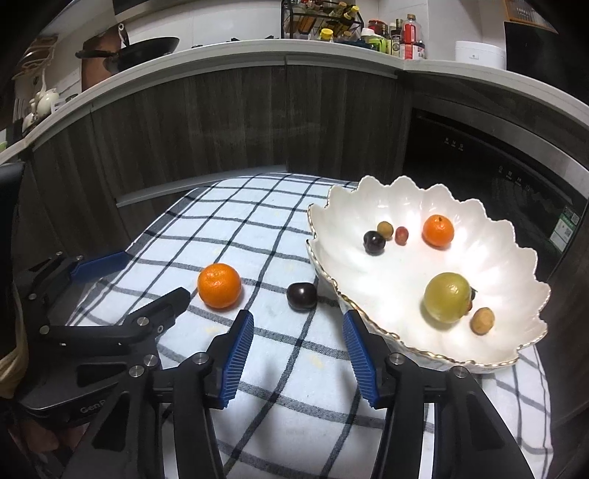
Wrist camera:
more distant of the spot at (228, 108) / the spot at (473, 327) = the spot at (228, 108)
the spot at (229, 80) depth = 17.5 in
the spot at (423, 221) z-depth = 11.6 in
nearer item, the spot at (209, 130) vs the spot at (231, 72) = the spot at (231, 72)
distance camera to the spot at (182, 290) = 5.3 in
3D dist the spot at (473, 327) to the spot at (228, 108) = 26.5 in
